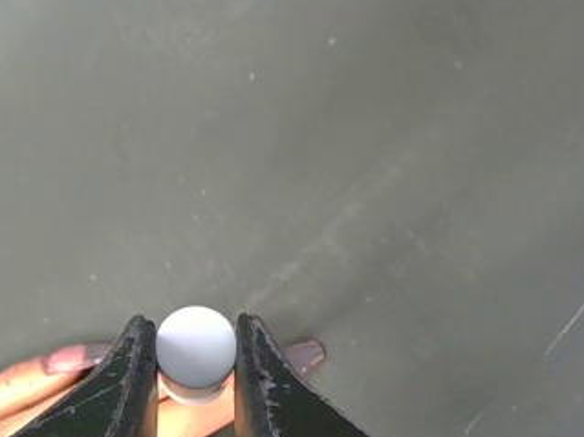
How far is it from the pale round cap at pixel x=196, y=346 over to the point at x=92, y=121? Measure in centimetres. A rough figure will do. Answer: 14 centimetres.
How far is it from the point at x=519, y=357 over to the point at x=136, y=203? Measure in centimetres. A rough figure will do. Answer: 13 centimetres.
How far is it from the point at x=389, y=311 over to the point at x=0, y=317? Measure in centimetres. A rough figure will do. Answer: 14 centimetres.
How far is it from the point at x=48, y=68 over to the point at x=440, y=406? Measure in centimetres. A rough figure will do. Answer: 18 centimetres.
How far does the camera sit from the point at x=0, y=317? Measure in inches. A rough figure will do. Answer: 10 inches.
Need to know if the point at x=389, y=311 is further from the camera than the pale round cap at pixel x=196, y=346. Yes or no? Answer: Yes.
